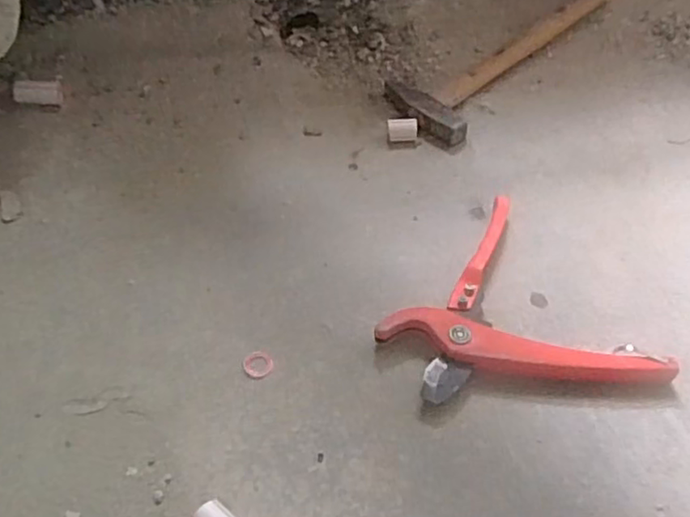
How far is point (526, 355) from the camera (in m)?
0.465
